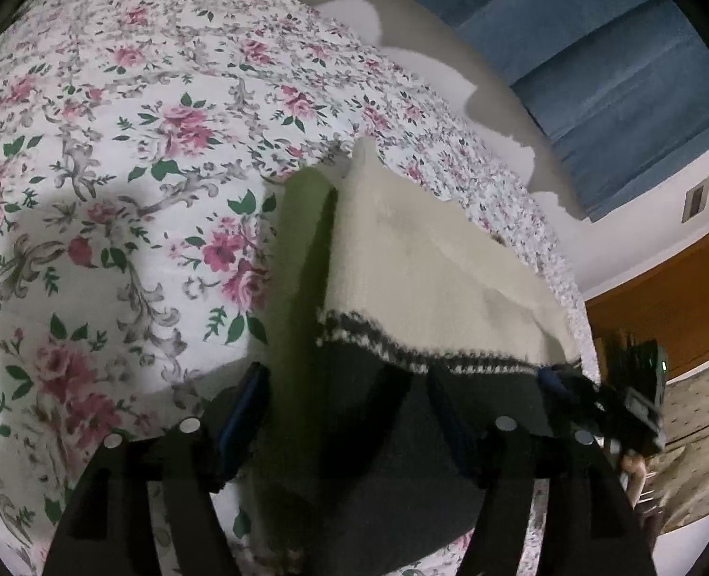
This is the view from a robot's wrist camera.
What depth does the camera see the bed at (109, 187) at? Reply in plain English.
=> Looking through the camera, the bed at (109, 187) is about 91 mm away.
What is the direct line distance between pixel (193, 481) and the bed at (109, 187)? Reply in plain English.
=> Pixel (193, 481) and the bed at (109, 187) sit about 125 mm from each other.
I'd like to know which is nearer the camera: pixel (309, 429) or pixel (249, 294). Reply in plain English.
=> Of pixel (309, 429) and pixel (249, 294), nearest the camera position is pixel (309, 429).
